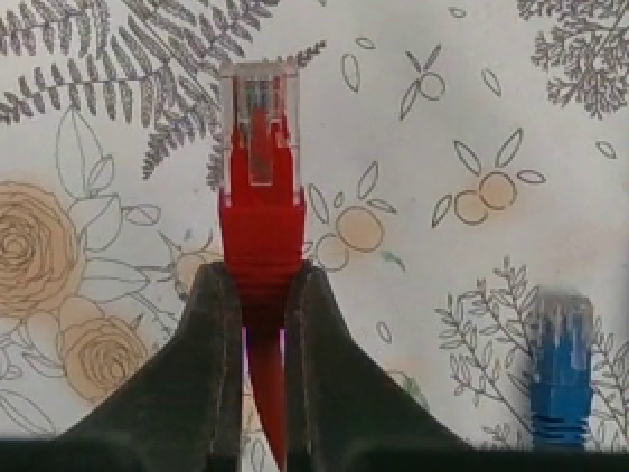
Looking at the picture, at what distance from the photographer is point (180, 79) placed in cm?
23.3

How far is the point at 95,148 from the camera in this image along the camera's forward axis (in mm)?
240

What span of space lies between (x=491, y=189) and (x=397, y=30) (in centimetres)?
4.7

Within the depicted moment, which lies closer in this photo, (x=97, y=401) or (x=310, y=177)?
(x=310, y=177)

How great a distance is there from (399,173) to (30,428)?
0.131 m

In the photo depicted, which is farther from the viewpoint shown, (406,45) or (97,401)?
(97,401)

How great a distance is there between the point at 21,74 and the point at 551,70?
142 mm

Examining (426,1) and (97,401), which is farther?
(97,401)

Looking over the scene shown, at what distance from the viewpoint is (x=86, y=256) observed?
0.807 ft

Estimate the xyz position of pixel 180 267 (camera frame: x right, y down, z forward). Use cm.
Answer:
(-3.7, 0.8, 24.2)

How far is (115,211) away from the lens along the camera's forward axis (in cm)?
24.2

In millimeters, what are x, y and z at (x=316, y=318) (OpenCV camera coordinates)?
(0, 11, 116)

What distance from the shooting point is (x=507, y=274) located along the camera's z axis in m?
0.230

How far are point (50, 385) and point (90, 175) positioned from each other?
0.207ft

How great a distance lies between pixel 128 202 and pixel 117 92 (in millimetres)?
30

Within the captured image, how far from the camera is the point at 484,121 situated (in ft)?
0.734

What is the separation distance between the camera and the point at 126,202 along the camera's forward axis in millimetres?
241

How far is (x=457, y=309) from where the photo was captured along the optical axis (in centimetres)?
23.3

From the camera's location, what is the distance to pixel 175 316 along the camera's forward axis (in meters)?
0.245

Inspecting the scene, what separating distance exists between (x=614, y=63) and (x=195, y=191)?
112mm

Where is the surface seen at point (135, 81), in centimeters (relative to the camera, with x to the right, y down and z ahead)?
(-4.9, -4.2, 23.5)
